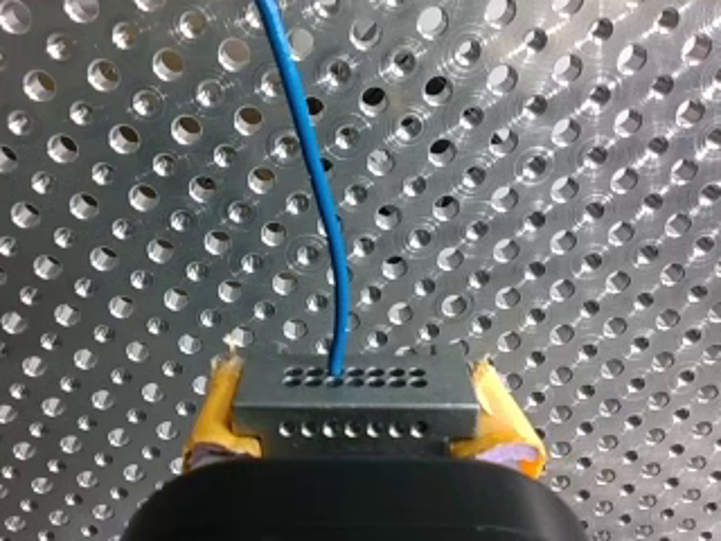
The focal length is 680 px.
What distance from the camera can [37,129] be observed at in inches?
8.40

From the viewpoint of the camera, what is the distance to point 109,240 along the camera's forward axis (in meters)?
0.23

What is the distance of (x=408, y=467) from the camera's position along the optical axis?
0.08m

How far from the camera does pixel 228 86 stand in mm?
211

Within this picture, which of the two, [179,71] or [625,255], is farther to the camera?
[625,255]

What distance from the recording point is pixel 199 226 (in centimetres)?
23.3

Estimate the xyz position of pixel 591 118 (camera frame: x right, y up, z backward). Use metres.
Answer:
(0.075, 0.049, -0.223)

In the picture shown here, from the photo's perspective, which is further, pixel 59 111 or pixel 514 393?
pixel 514 393

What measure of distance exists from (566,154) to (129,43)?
14.3 centimetres

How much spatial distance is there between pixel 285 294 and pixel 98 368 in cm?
8.0

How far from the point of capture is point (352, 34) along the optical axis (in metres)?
0.21

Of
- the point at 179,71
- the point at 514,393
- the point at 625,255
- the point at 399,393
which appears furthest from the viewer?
the point at 514,393

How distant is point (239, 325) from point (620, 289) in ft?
0.47

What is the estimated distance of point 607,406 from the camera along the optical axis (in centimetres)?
28.6

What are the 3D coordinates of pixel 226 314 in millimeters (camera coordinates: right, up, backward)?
(-50, -16, -250)

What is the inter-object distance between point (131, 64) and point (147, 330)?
0.317 feet

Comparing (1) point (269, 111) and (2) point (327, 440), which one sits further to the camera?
(1) point (269, 111)

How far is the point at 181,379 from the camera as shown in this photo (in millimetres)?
263

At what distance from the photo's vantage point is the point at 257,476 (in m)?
0.08

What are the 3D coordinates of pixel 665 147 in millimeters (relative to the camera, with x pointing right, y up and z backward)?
(101, 41, -230)

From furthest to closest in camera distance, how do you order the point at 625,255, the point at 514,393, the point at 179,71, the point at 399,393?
the point at 514,393
the point at 625,255
the point at 179,71
the point at 399,393

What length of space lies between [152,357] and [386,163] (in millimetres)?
116

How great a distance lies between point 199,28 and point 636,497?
0.880ft
